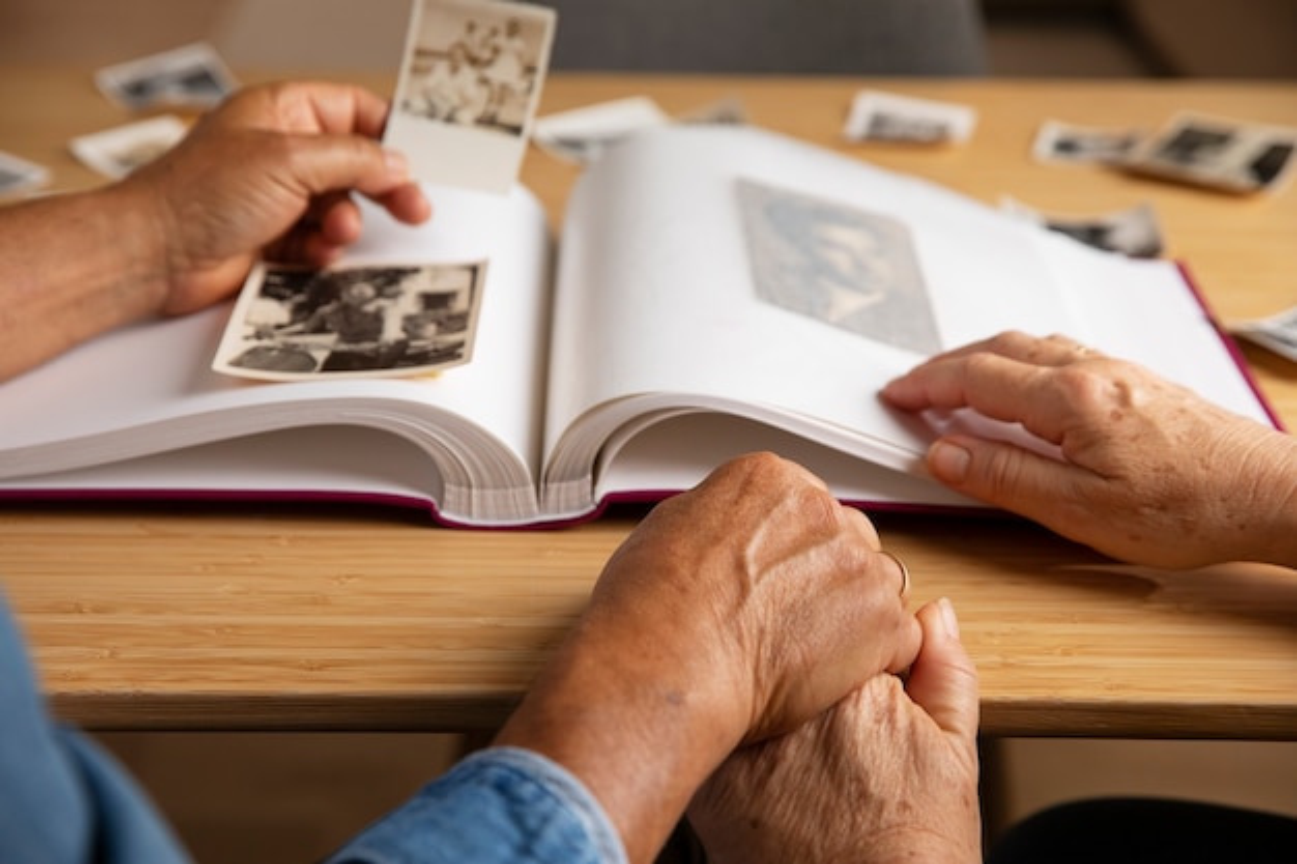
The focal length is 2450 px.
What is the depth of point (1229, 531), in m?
0.885
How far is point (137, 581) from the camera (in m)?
0.884
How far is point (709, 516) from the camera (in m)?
0.848
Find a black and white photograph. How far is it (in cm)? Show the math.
Position in the image: (353, 322)
Edges: (224, 334), (479, 307)
Size in pixels = √((479 − 224)² + (334 − 307)²) = 256 px
True size ≈ 10.0 cm
Distance = focal length × true size ÷ size in pixels = 2450 × 10.0 ÷ 256 = 95.7 cm
